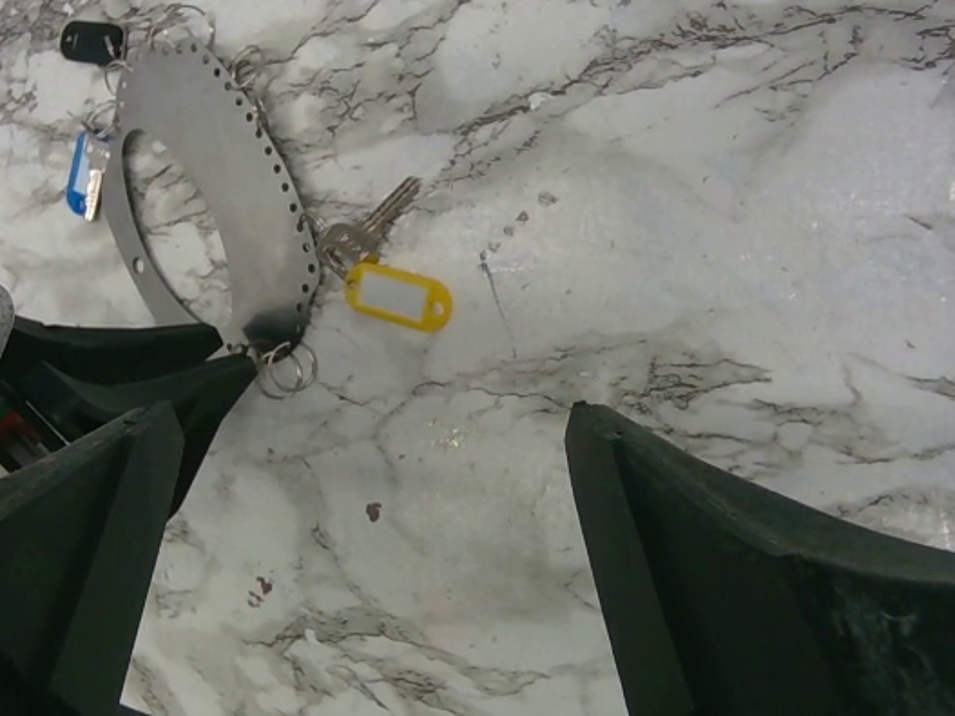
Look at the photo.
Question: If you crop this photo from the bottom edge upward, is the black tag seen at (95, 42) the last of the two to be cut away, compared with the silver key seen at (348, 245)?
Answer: Yes.

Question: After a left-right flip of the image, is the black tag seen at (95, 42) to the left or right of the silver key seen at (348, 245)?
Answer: Right.

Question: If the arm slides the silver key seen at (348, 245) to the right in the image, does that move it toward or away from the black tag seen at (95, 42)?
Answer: Away from.

